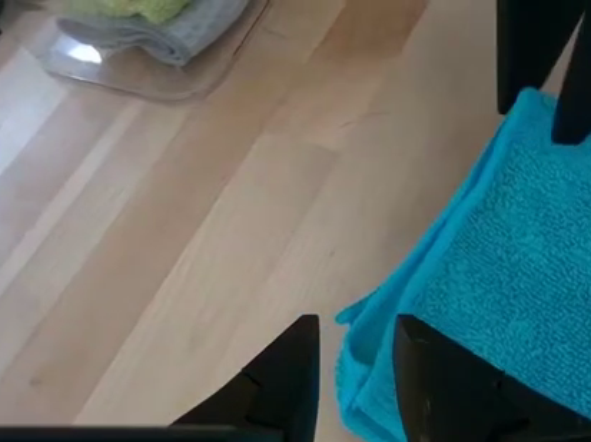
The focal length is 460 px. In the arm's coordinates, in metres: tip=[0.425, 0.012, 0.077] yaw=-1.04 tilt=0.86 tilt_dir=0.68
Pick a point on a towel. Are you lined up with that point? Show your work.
Towel: pixel (585, 266)
Spot straight below the gripper: (373, 401)
Error right in the picture ≈ 0.084 m
Error up in the picture ≈ 0.047 m
Picture right, in the arm's axes = (cos(yaw), sin(yaw)) = (cos(-1.04), sin(-1.04)) = (0.506, -0.862)
Picture up, in the arm's axes = (-sin(yaw), cos(yaw)) = (0.862, 0.506)
Move = error right × picture right + error up × picture up = 0.084 × (0.506, -0.862) + 0.047 × (0.862, 0.506) = (0.083, -0.049) m
Target = tip + move = (0.425, 0.012) + (0.083, -0.049) = (0.508, -0.037) m
Distance to move = √(0.083² + (-0.049)²) = 0.096 m
Lined up (within 0.02 m)? 0.096 ≥ 0.02, so no
